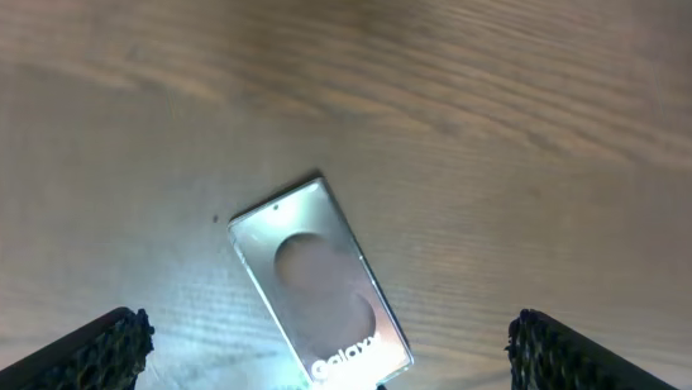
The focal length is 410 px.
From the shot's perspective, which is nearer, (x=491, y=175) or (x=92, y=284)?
(x=92, y=284)

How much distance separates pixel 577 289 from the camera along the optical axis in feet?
1.166

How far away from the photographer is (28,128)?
26.9 centimetres

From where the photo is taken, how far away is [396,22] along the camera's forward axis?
31.2cm

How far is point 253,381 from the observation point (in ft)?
1.014

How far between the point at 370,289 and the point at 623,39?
0.975 ft

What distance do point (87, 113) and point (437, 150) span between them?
0.255 meters

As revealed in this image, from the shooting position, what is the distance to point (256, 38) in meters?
0.293

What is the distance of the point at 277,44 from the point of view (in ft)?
0.972

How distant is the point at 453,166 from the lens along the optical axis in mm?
328

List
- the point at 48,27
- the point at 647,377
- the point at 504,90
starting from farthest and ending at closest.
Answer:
the point at 504,90 > the point at 48,27 > the point at 647,377

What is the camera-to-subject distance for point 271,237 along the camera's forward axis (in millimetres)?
296

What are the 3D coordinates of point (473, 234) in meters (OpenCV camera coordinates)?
(0.102, 0.032, 0.335)

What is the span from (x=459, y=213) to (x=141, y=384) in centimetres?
27.2

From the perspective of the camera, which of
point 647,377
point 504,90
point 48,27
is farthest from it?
point 504,90

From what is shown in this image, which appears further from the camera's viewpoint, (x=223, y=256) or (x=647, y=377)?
(x=223, y=256)

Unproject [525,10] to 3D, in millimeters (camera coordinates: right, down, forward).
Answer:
(144, -148, 331)

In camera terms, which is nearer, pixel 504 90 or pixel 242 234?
pixel 242 234

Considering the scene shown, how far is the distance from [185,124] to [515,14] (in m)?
0.271

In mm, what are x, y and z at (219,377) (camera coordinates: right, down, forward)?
(-95, 136, 304)

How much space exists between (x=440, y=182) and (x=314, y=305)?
13.6 centimetres

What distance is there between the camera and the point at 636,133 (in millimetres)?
357

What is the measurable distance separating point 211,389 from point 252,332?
0.052 m
